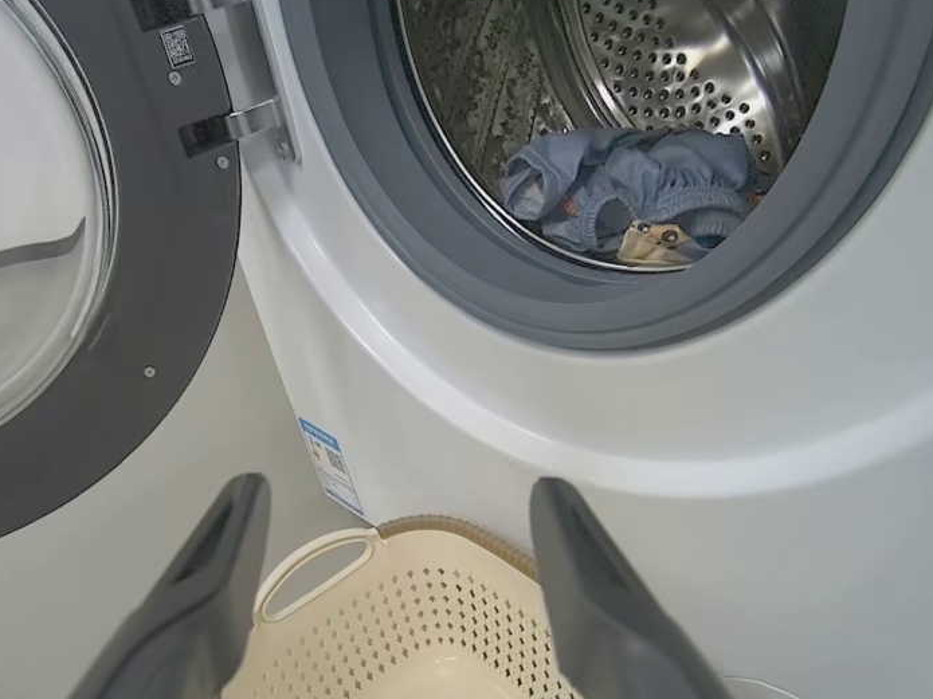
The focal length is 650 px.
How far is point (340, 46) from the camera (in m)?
0.39
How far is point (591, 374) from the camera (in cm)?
35.5
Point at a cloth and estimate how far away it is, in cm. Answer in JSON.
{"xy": [598, 181], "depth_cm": 39.8}
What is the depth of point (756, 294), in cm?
26.4
